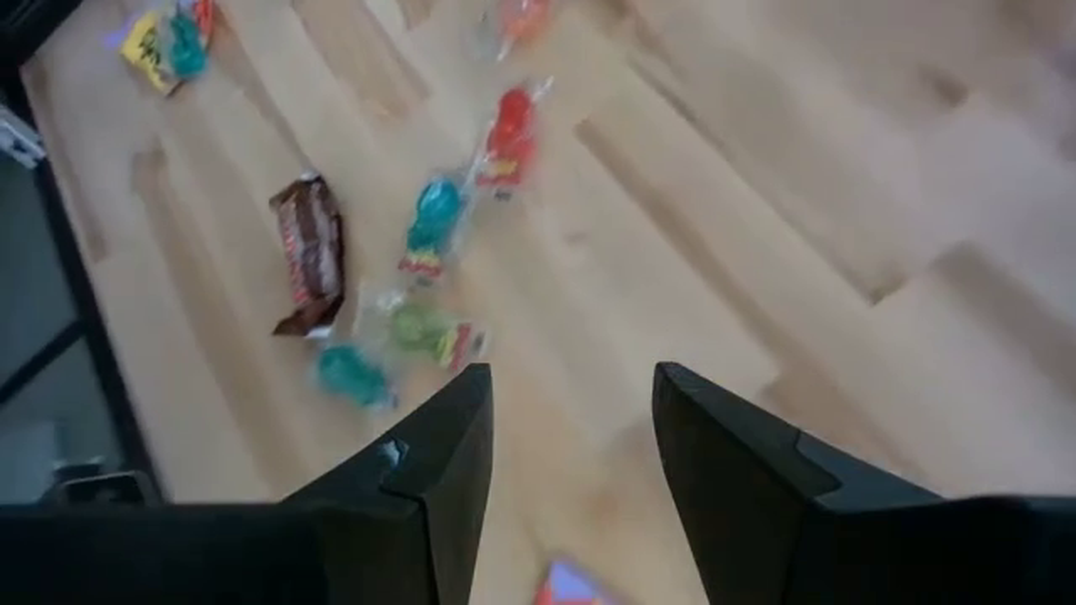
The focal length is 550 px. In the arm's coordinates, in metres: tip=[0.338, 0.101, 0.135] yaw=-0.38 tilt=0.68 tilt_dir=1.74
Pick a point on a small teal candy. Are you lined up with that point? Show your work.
Small teal candy: at (353, 377)
Going straight down, the gripper lands at: (692, 405)
Error right in the image ≈ -0.167 m
Error up in the image ≈ 0.015 m
Image right, in the arm's axes = (cos(yaw), sin(yaw)) = (cos(-0.38), sin(-0.38)) = (0.929, -0.371)
Image up, in the arm's axes = (-sin(yaw), cos(yaw)) = (0.371, 0.929)
Move = error right × image right + error up × image up = -0.167 × (0.929, -0.371) + 0.015 × (0.371, 0.929) = (-0.150, 0.076) m
Goal = tip + move = (0.338, 0.101) + (-0.150, 0.076) = (0.188, 0.177) m
Distance to move = √((-0.150)² + 0.076²) = 0.168 m
Lined up (within 0.02 m)? 0.168 ≥ 0.02, so no
